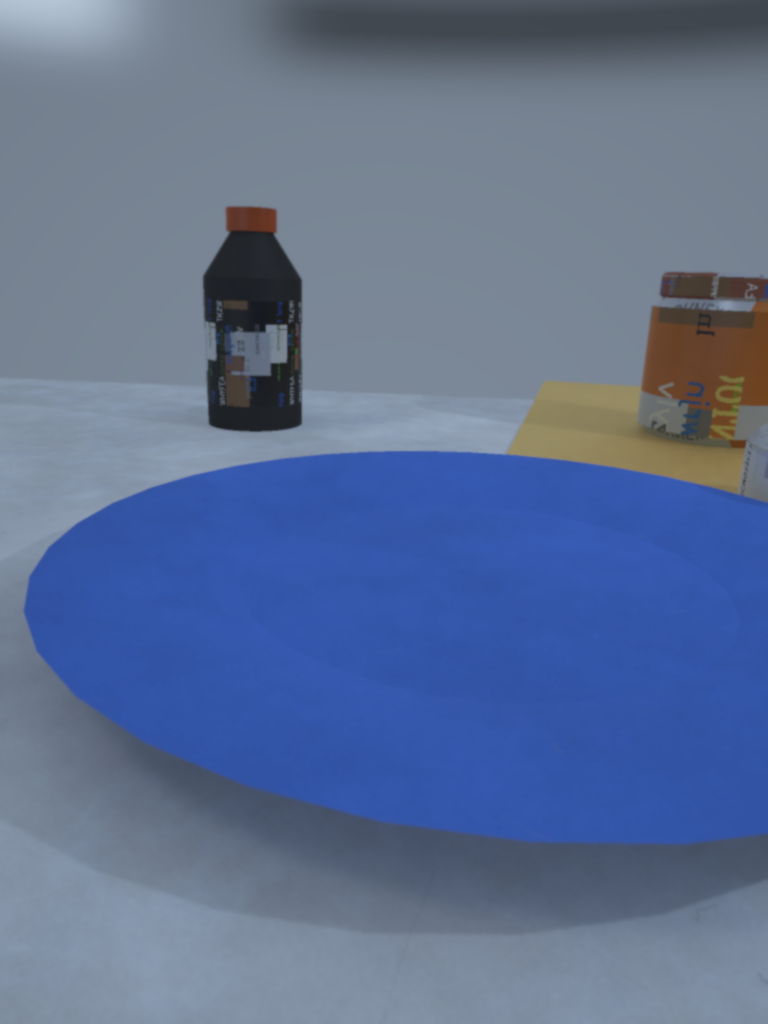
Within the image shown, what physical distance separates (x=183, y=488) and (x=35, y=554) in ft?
0.182

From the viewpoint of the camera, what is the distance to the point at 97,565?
0.680 ft

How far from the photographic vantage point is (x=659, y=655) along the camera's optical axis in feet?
0.608

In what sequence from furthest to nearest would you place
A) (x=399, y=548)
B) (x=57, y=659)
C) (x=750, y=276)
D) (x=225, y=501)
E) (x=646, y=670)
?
(x=750, y=276) > (x=225, y=501) > (x=399, y=548) > (x=646, y=670) > (x=57, y=659)

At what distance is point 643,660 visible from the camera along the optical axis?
183mm

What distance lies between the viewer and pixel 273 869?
12.2 cm

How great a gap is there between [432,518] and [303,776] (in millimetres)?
171

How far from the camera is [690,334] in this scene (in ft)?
1.429

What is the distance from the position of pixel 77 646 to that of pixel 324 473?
0.165m

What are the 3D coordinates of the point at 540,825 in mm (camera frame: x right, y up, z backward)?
(23, -47, -112)

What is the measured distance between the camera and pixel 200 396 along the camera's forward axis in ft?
1.888

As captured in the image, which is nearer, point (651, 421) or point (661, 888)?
point (661, 888)

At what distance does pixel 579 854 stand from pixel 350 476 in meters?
0.206

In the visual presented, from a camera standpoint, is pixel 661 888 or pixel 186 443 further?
pixel 186 443

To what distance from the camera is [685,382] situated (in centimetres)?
44.3

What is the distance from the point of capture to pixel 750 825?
0.113 meters

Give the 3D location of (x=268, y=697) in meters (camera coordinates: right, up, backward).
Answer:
(-0.023, -0.037, -0.148)
